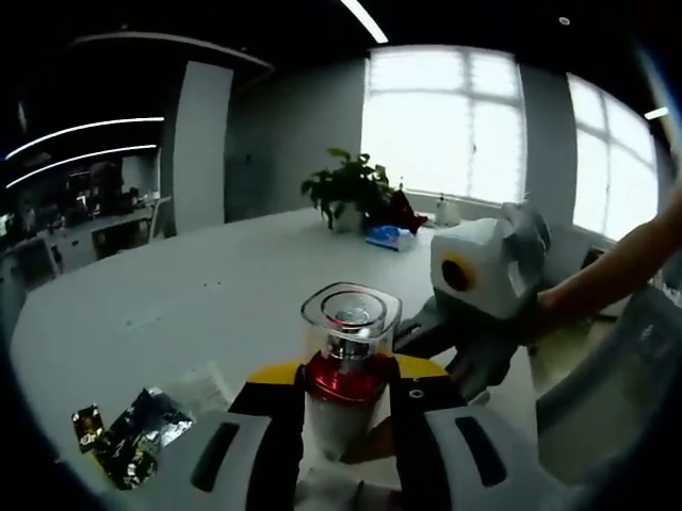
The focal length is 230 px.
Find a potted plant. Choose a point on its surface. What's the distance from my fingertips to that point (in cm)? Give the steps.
Where the fingertips would meet: pixel (341, 342), depth: about 12.4 cm
Potted plant: pixel (352, 192), depth: about 82.6 cm
Ahead = object depth - fingertip depth = 82.6 - 12.4 = 70.2 cm
Right of the fingertips: about 2.6 cm
Down from the fingertips: about -28.9 cm
Straight-line distance = sqrt(ahead^2 + right^2 + down^2) = sqrt(70.2^2 + 2.6^2 + (-28.9)^2) = 76.0 cm
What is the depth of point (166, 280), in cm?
40.9
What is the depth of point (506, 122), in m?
1.53
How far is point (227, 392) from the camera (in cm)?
19.1
